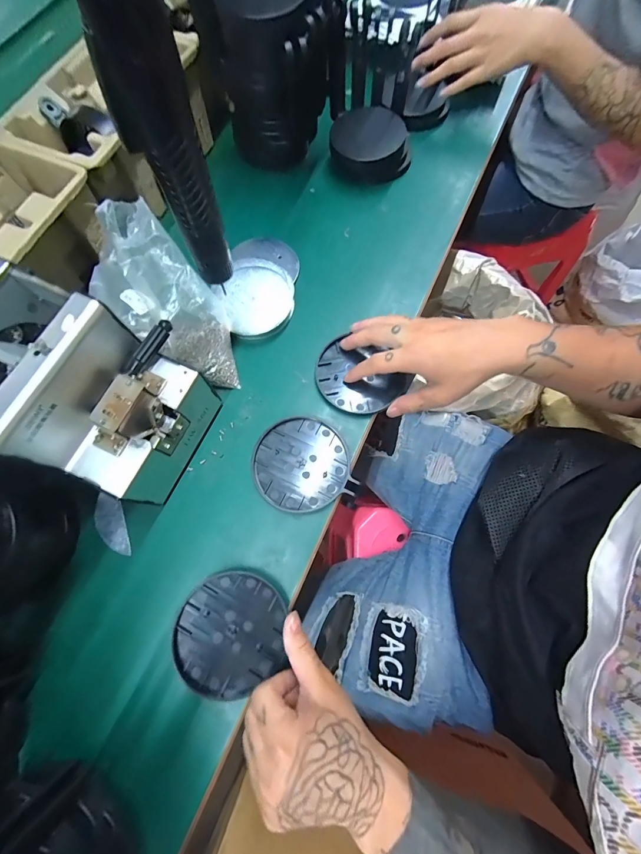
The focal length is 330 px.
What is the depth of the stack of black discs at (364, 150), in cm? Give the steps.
Endpoints: (329, 146), (408, 146)
True size ≈ 10.9 cm
Size in pixels = 408 - 329 = 79 px
Depth = focal length · true size / size in pixels = 330 · 10.9 / 79 = 45.5 cm
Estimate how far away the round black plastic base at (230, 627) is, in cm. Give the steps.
Endpoints: (229, 570), (229, 701)
True size ≈ 11.7 cm
Size in pixels = 701 - 570 = 131 px
Depth = focal length · true size / size in pixels = 330 · 11.7 / 131 = 29.5 cm
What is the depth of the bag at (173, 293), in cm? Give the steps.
Endpoints: (99, 204), (238, 389)
True size ≈ 25.1 cm
Size in pixels = √((238 - 99)² + (389 - 204)²) = 231 px
Depth = focal length · true size / size in pixels = 330 · 25.1 / 231 = 35.9 cm
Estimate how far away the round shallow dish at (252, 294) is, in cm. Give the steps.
Endpoints: (210, 288), (294, 288)
True size ≈ 10.3 cm
Size in pixels = 294 - 210 = 84 px
Depth = focal length · true size / size in pixels = 330 · 10.3 / 84 = 40.5 cm
